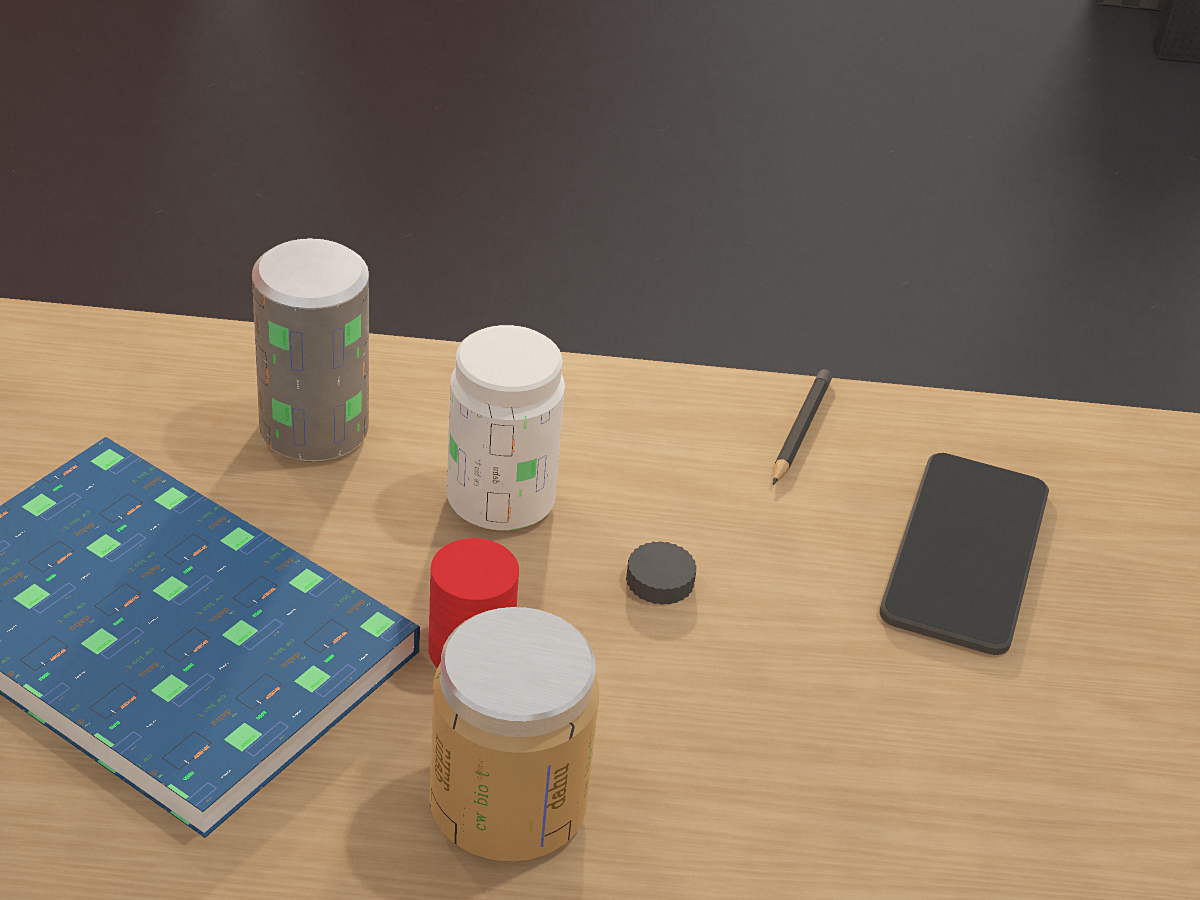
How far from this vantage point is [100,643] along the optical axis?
1021 millimetres

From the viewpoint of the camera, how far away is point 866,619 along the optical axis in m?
1.108

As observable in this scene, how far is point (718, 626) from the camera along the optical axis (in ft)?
3.591

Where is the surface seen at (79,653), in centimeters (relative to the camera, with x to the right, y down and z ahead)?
(-27.0, 10.6, 101.5)

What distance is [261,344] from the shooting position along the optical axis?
1127 mm

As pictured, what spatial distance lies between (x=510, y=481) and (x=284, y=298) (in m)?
0.163

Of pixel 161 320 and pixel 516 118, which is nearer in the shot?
pixel 161 320

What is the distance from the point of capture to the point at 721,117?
3.202 meters

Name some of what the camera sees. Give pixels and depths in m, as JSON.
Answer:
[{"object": "cap", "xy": [661, 572], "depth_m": 1.106}, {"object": "phone", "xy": [966, 554], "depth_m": 1.143}]

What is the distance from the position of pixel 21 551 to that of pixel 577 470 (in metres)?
0.327

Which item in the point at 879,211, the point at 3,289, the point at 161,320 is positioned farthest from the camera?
the point at 879,211

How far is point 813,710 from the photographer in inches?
41.42

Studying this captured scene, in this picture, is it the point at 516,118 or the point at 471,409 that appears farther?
the point at 516,118

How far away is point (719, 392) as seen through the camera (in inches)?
49.36

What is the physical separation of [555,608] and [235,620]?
0.583 feet

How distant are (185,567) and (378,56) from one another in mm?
2318

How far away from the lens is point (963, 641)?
1.093 metres

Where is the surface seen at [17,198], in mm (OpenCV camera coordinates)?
(-856, -370, 2874)
